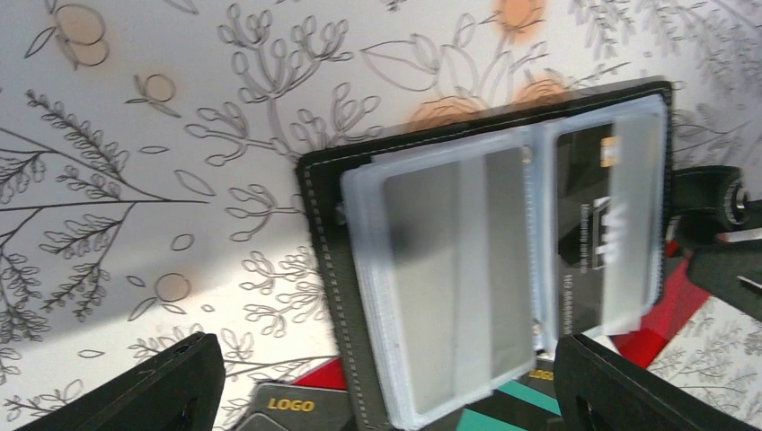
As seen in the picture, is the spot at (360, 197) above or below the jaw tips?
Above
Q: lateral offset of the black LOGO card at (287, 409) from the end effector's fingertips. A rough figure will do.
Left by 3 cm
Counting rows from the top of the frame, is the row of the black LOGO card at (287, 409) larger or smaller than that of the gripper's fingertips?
Larger
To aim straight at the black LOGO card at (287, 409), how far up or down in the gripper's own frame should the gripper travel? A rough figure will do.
Down by 4 cm
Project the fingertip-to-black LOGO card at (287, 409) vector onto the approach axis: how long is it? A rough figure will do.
Approx. 2 cm
